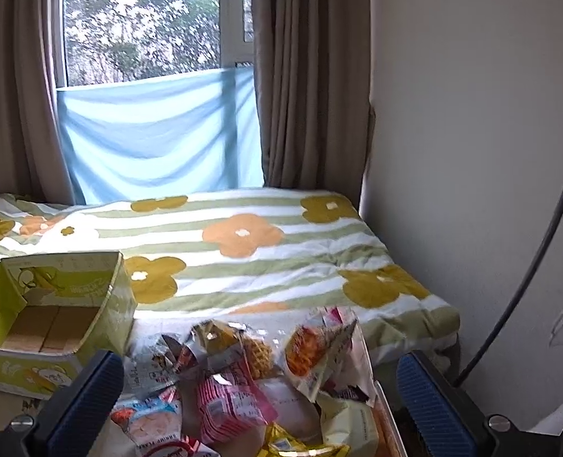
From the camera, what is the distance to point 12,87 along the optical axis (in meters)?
1.121

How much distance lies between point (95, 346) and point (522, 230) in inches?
35.30

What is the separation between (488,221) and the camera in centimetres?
76.0

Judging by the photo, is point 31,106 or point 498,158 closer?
point 498,158

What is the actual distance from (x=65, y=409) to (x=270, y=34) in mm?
1506

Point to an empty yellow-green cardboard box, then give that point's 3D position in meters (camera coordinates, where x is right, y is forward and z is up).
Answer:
(47,318), at (-0.467, 0.506, -0.169)

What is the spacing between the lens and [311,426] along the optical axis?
354mm

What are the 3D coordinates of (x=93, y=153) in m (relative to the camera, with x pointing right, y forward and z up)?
(-1.002, 1.517, 0.431)

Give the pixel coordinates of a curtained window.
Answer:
[147, 22]

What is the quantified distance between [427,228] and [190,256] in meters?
0.831

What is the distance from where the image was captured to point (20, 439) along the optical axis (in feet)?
0.153

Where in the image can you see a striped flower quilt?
(237, 249)

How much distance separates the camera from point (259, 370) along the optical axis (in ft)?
1.451

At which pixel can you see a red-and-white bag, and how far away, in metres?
(158, 434), 0.288 metres

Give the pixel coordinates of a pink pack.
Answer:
(232, 402)

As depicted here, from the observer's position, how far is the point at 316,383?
0.353 meters

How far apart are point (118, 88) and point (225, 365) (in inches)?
61.27

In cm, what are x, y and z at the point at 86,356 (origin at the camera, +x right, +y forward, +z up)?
(-24.3, 33.0, -15.7)

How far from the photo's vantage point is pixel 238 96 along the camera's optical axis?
1551 millimetres

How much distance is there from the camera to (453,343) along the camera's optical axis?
2.537 ft

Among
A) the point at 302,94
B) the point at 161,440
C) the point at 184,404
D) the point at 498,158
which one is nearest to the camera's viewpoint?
the point at 161,440

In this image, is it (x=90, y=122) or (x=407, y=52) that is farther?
(x=90, y=122)
